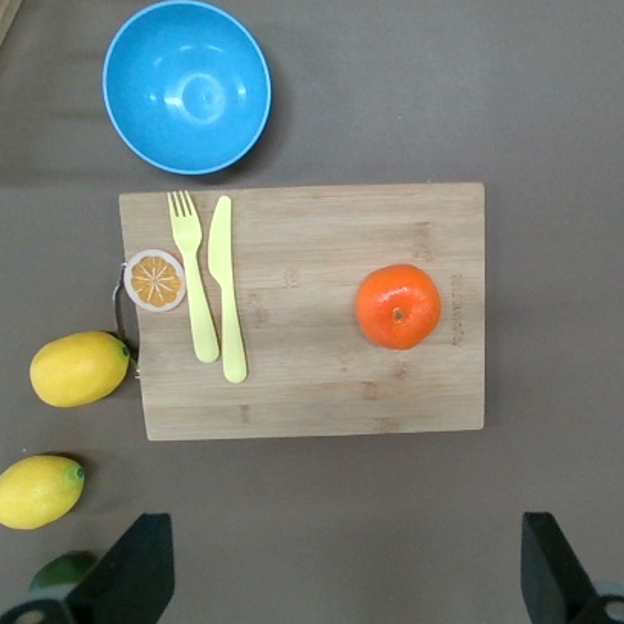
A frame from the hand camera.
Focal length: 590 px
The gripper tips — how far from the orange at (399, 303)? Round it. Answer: approx. 13 inches
